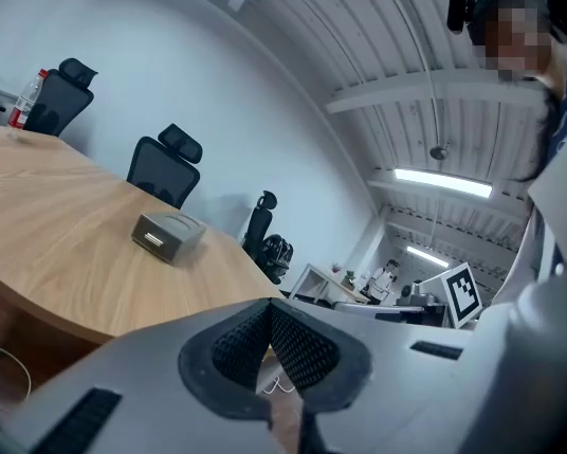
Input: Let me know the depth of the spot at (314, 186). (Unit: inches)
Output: Around 93.6 in.
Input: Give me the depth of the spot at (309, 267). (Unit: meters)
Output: Roughly 2.848 m.
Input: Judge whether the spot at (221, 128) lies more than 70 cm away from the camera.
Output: yes
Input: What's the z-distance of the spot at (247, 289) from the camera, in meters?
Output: Depth: 0.443 m.
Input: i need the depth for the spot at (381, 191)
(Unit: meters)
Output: I'd say 3.581 m.
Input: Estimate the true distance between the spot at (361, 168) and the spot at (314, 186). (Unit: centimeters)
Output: Around 118.7 cm.
